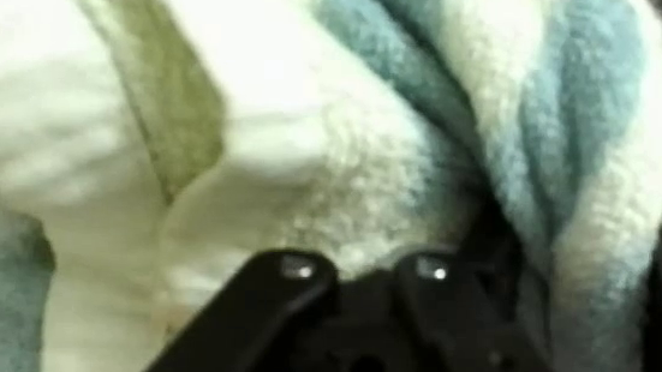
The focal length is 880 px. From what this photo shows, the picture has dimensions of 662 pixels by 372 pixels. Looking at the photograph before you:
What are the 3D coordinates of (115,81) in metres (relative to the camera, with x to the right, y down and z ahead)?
(-0.035, -0.017, 0.148)

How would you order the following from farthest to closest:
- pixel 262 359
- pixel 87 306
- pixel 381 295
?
1. pixel 87 306
2. pixel 381 295
3. pixel 262 359

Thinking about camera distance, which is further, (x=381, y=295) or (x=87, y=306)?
(x=87, y=306)

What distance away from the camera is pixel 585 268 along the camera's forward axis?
0.433 ft

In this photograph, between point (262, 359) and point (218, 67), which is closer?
point (262, 359)

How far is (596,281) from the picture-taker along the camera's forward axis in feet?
0.431

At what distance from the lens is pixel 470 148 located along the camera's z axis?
15.0cm

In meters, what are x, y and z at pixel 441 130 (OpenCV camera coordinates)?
(0.019, -0.010, 0.151)

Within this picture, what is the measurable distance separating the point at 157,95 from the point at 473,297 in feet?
0.209

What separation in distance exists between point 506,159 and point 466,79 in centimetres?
1.5

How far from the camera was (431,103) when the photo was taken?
148 mm

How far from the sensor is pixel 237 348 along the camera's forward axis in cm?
11.0

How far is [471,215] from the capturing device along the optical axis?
6.03 inches

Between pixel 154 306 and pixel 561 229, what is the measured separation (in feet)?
0.233

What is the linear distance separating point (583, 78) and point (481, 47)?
0.017 m

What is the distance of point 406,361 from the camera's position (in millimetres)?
122

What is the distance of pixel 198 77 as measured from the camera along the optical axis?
5.69 inches

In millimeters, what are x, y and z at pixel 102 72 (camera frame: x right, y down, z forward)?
(-37, -19, 147)

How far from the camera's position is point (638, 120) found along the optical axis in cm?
13.2

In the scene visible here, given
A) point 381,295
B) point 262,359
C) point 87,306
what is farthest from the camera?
point 87,306

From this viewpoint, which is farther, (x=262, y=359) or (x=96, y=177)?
(x=96, y=177)

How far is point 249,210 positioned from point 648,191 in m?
0.064

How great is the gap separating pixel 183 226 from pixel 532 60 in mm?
64
